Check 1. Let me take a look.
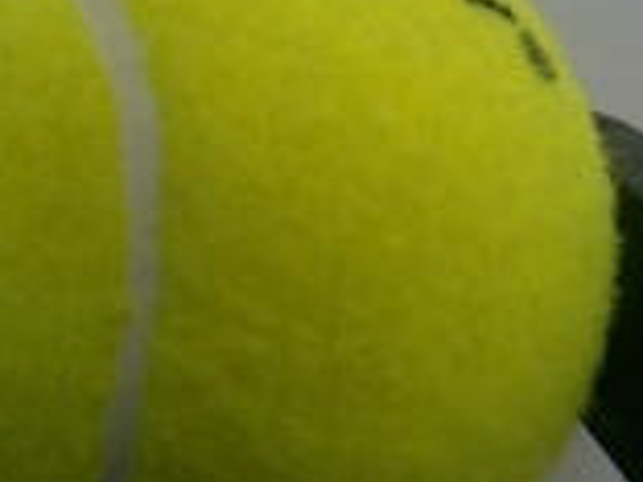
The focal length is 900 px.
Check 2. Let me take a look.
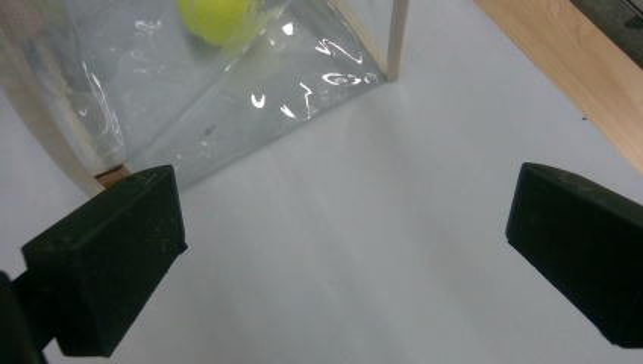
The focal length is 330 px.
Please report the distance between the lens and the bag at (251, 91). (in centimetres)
27.9 cm

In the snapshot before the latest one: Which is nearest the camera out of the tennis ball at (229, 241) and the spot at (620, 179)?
the tennis ball at (229, 241)

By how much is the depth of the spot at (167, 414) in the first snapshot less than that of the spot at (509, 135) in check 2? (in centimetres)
19.9 cm

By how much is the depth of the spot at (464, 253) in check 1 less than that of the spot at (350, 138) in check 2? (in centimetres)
19.9 cm

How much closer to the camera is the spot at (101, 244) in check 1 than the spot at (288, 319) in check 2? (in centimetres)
16.6 cm

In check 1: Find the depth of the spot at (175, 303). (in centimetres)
6.3 cm

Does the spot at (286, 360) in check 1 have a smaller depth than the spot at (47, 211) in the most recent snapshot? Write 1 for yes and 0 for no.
1

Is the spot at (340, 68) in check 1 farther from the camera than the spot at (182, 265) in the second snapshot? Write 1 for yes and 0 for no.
0

